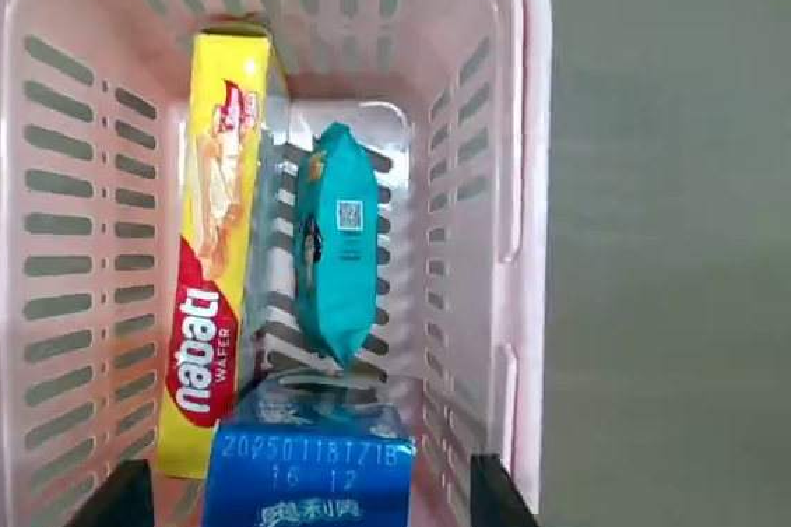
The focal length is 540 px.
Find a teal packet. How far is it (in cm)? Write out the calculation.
Pixel: (336, 192)
Endpoints: (333, 356), (338, 123)
Apparent size = sqrt((338 - 333)^2 + (356 - 123)^2) = 233 px
True size ≈ 11.8 cm
Depth = focal length * true size / apparent size = 540 * 11.8 / 233 = 27.3 cm
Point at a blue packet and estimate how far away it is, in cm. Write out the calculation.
Pixel: (305, 520)
Endpoints: (207, 482), (409, 502)
Apparent size = sqrt((409 - 207)^2 + (502 - 482)^2) = 203 px
True size ≈ 5.8 cm
Depth = focal length * true size / apparent size = 540 * 5.8 / 203 = 15.4 cm
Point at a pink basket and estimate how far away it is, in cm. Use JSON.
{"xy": [414, 37], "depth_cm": 24.9}
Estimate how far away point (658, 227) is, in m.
0.320
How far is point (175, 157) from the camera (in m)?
0.323
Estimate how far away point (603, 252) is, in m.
0.321
